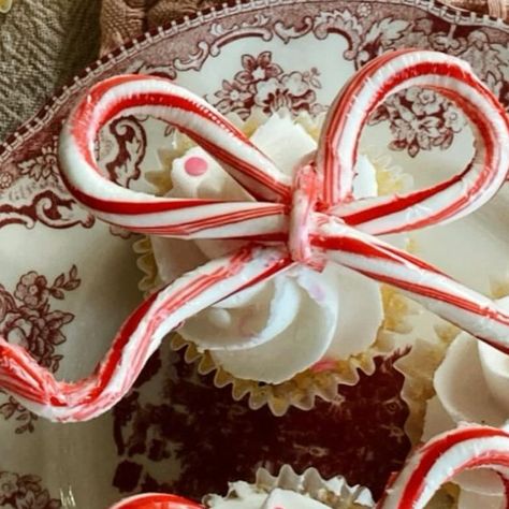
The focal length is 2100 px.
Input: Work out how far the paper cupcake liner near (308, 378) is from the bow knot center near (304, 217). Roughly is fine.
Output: 3 inches
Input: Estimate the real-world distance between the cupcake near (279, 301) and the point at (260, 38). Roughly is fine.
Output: 4 inches
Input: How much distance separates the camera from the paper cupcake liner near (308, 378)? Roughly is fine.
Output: 20 inches
